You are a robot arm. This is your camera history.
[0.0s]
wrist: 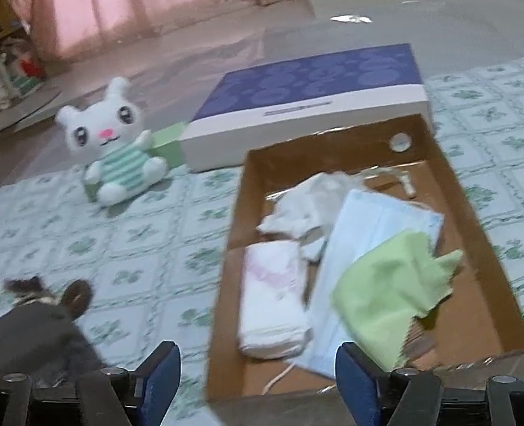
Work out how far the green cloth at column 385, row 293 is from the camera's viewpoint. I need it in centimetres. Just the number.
33.8
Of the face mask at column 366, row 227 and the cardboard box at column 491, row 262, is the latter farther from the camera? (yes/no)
no
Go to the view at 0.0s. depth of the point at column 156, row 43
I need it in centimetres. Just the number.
187.0
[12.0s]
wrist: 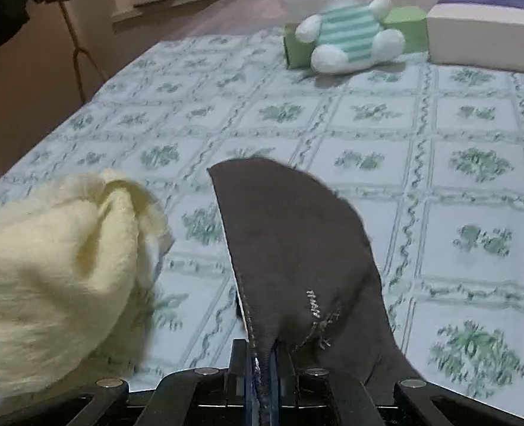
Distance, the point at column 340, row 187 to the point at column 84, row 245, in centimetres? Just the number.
19.5
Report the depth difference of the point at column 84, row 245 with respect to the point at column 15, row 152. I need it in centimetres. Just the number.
-113.8
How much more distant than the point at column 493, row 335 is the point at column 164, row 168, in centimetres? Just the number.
21.5
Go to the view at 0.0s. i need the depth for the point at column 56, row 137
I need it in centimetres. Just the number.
103.5
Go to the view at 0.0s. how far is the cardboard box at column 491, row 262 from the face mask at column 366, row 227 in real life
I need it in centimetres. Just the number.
12.2
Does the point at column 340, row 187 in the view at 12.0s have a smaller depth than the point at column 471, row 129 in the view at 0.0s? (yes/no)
yes
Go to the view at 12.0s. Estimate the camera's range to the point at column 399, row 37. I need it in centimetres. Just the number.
46.4
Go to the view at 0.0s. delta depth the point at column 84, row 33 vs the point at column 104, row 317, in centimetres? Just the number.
160.5
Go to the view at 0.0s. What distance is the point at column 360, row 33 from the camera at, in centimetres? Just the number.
103.5
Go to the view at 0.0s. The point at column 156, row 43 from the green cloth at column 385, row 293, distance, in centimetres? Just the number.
183.2
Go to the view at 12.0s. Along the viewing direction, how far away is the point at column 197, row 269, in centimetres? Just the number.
30.3
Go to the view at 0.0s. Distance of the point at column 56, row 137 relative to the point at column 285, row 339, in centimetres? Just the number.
92.4
